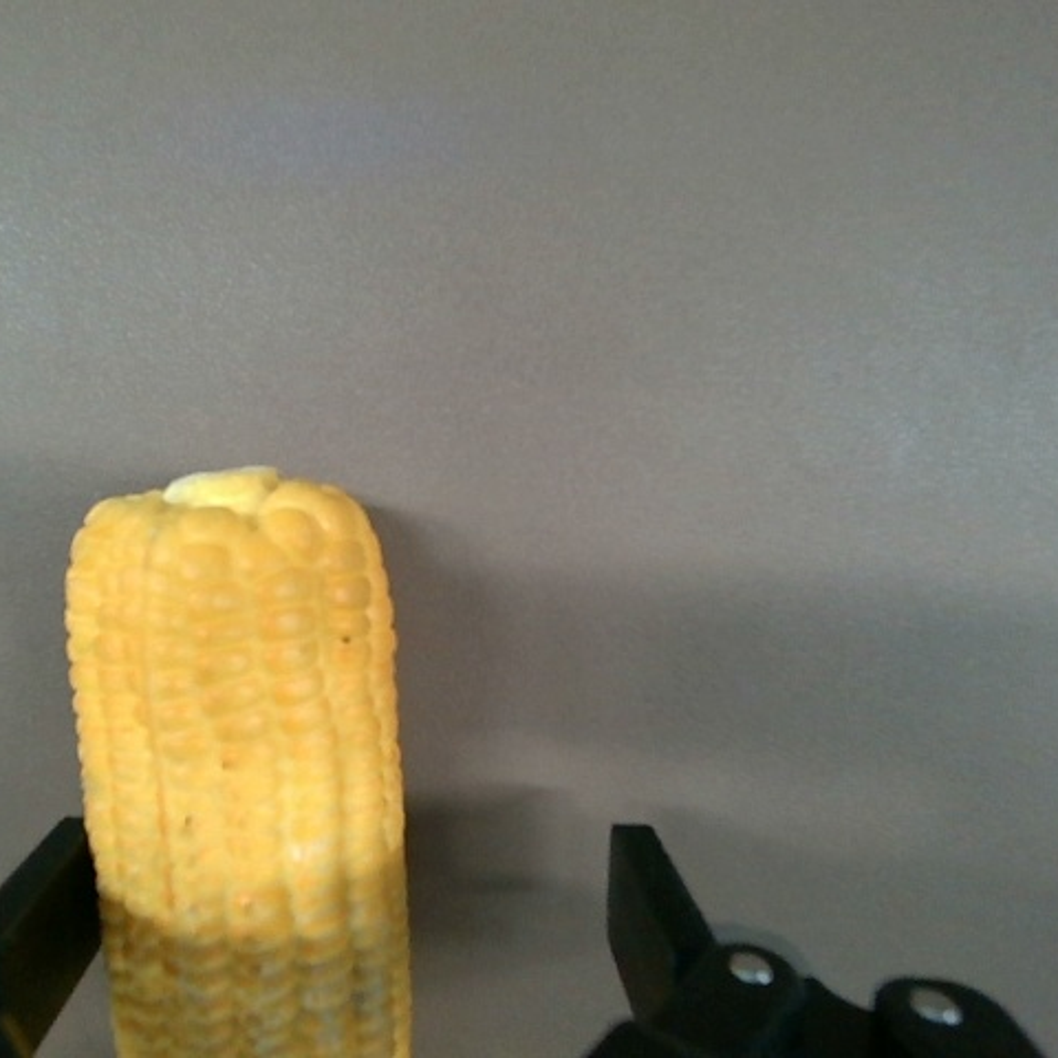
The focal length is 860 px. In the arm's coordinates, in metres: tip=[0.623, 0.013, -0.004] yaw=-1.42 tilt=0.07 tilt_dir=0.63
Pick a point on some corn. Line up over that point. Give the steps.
Corn: at (228, 616)
Spot straight below the gripper: (366, 842)
Gap right in the picture: about -0.014 m
Gap up in the picture: about 0.051 m
Picture right, in the arm's axes = (cos(yaw), sin(yaw)) = (cos(-1.42), sin(-1.42)) = (0.150, -0.989)
Picture up, in the arm's axes = (-sin(yaw), cos(yaw)) = (0.989, 0.150)
Move = gap right * picture right + gap up * picture up = -0.014 * (0.150, -0.989) + 0.051 * (0.989, 0.150) = (0.048, 0.021) m
Goal = tip + move = (0.623, 0.013) + (0.048, 0.021) = (0.671, 0.034) m
Distance to move = sqrt(0.048^2 + 0.021^2) = 0.052 m
Already lined up (within 0.02 m)? 0.052 >= 0.02, so no
